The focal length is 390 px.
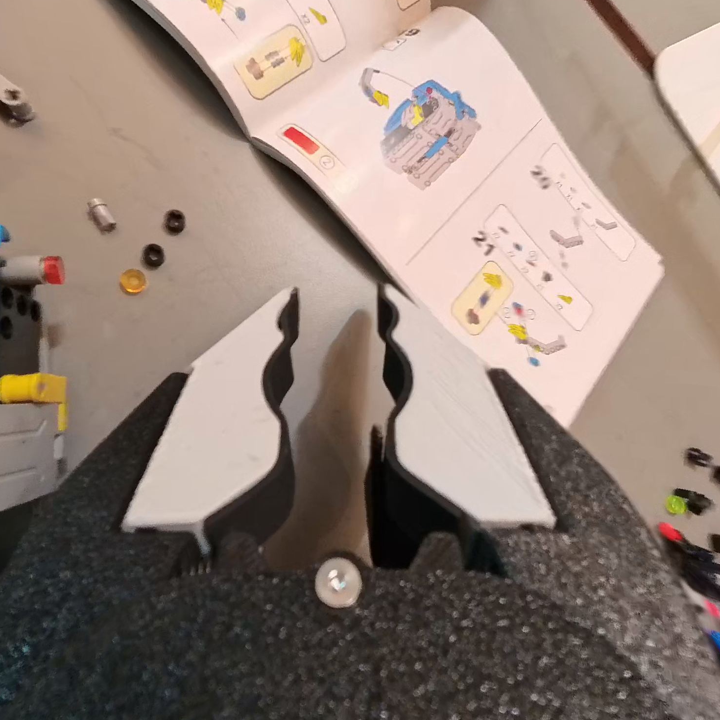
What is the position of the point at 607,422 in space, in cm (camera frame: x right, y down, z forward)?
(11.7, 2.8, 19.6)

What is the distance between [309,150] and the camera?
0.494ft

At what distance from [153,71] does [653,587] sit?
0.21 meters

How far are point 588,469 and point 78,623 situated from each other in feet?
0.27

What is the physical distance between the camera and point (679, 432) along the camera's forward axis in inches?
8.21

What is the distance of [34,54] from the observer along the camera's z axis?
0.434ft

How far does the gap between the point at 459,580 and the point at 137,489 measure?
53 mm

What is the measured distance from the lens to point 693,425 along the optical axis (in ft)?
0.70

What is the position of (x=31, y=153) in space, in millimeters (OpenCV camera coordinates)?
(-117, -74, 129)

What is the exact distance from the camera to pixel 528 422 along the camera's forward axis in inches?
3.26

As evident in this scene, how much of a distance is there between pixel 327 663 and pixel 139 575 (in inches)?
1.17

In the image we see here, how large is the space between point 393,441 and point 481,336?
11.2 centimetres

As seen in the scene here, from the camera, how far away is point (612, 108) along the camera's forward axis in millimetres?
228

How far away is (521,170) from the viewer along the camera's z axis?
0.19 m

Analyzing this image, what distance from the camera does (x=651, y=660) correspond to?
0.05 m

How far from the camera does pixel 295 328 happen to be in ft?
0.41

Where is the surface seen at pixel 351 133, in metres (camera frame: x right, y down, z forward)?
(-0.004, -0.095, 0.156)
